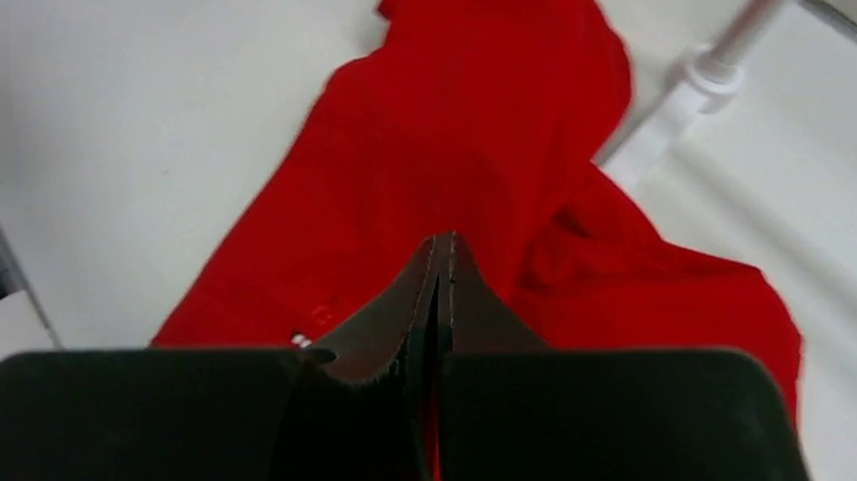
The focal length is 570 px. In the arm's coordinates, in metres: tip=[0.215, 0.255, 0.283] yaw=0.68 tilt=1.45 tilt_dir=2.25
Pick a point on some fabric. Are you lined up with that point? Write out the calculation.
Fabric: pixel (470, 124)
Spot straight below the gripper: (439, 424)
Gap right in the image ≈ 0.016 m
Gap up in the image ≈ 0.170 m
Image right, in the arm's axes = (cos(yaw), sin(yaw)) = (cos(0.68), sin(0.68)) = (0.778, 0.629)
Image up, in the arm's axes = (-sin(yaw), cos(yaw)) = (-0.629, 0.778)
Move = gap right · image right + gap up · image up = 0.016 · (0.778, 0.629) + 0.170 · (-0.629, 0.778) = (-0.094, 0.142) m
Goal = tip + move = (0.215, 0.255) + (-0.094, 0.142) = (0.121, 0.397) m
Distance to move = √((-0.094)² + 0.142²) = 0.170 m
Lined up (within 0.02 m)? 0.170 ≥ 0.02, so no
